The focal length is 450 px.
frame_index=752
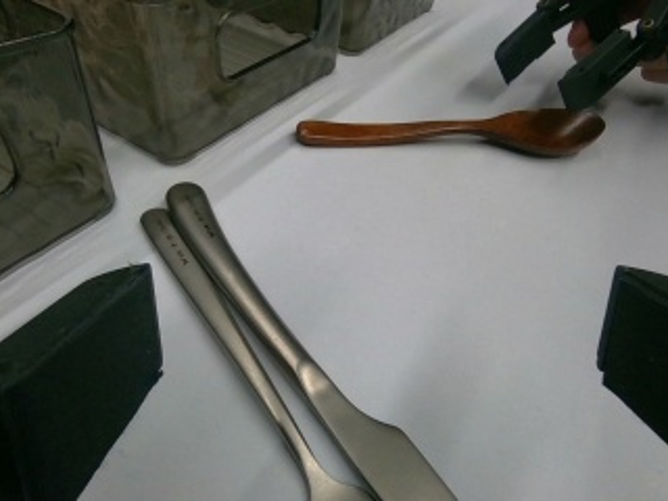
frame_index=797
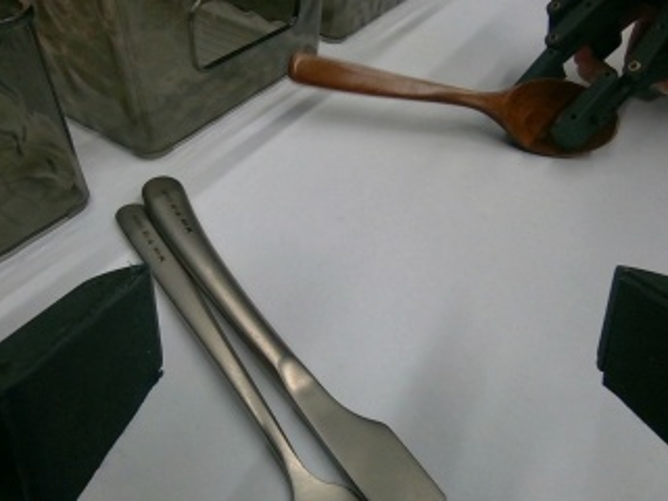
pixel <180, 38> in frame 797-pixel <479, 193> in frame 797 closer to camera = pixel <180, 38> in frame 797
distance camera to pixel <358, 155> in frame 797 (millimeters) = 234
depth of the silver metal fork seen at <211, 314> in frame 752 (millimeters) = 162
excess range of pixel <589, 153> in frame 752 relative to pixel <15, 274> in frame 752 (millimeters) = 104
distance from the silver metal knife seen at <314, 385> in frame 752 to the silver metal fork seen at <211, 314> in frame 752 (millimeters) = 45
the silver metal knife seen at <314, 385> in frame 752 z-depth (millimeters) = 148
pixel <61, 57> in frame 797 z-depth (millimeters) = 196
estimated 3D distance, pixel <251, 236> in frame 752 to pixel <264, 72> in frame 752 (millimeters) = 102
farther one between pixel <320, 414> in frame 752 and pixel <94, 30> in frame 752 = pixel <94, 30> in frame 752
